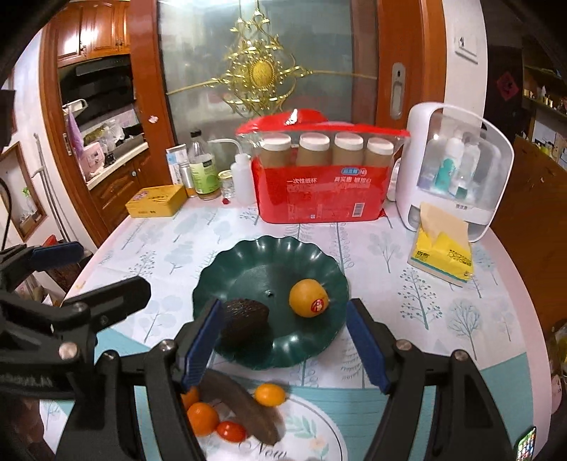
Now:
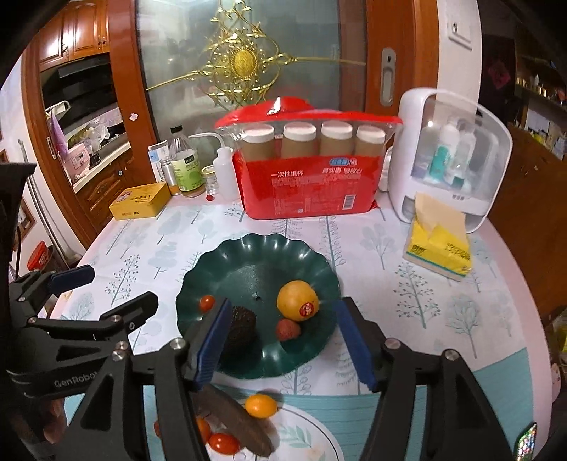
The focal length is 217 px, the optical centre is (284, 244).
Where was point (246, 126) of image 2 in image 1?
[265, 134]
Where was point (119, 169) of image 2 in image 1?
[133, 170]
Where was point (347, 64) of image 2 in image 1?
[359, 78]
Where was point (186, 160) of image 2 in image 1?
[204, 164]
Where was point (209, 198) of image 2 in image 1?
[225, 201]
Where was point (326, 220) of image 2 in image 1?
[336, 226]
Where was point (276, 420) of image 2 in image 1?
[283, 410]
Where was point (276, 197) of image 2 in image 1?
[291, 203]
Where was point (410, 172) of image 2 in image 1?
[417, 183]
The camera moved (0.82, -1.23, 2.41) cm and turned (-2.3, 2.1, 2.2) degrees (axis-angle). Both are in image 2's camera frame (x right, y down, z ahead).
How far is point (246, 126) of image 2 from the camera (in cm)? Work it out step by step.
In image 1: (265, 134)
Lens distortion: too large to triangulate
Depth by eye ≈ 31.4 cm
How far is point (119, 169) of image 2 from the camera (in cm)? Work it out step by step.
In image 1: (133, 170)
Lens distortion: too large to triangulate
Depth by eye ≈ 116.9 cm
